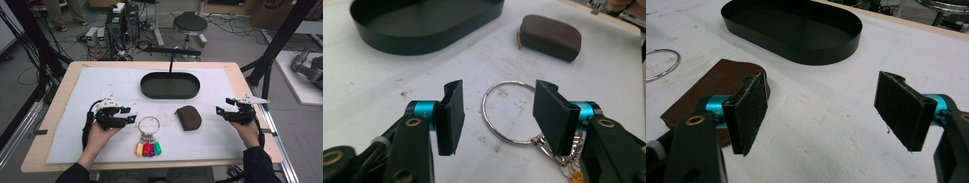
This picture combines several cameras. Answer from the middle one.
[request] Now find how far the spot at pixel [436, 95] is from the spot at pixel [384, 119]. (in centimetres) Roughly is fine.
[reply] 6 cm.
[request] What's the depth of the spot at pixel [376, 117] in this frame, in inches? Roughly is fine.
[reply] 6 in.
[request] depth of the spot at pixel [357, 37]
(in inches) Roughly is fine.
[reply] 9 in.
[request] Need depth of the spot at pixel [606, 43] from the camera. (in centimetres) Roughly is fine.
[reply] 35 cm.
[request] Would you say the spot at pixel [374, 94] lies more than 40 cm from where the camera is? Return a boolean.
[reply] False
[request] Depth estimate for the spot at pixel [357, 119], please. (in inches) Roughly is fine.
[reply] 6 in.
